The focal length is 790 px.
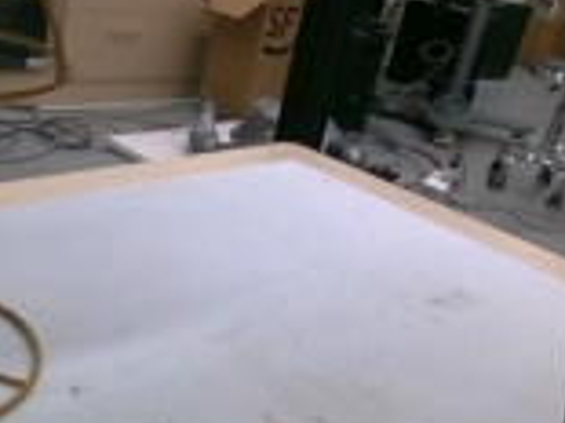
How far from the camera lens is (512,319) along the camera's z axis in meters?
0.67

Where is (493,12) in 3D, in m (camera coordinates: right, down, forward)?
(0.958, -0.917, 4.091)

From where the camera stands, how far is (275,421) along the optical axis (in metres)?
0.47

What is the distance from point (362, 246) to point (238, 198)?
0.434ft

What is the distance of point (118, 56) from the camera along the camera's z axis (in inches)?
129.38

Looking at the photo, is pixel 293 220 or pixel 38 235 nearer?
pixel 38 235

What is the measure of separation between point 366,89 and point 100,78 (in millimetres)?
1188

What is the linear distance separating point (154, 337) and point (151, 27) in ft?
9.79

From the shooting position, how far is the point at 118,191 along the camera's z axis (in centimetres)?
74.6

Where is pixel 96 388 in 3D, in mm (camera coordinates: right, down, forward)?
(-109, 104, 449)

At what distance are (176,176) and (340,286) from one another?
246mm

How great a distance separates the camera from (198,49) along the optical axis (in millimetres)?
3566

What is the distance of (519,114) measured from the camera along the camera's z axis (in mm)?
4181

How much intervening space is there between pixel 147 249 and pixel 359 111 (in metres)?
3.14

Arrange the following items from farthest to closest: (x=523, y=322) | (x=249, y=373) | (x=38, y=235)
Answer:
(x=523, y=322)
(x=38, y=235)
(x=249, y=373)

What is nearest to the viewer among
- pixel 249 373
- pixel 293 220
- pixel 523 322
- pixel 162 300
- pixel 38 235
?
pixel 249 373

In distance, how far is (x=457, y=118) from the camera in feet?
13.02

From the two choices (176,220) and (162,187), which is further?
(162,187)

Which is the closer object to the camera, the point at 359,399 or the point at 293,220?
the point at 359,399

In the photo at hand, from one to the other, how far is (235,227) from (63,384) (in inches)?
11.98

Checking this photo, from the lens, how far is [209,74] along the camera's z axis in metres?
3.48

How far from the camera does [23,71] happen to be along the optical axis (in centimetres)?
298.6

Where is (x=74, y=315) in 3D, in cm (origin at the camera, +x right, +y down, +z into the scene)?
(-14.1, 7.0, 52.1)
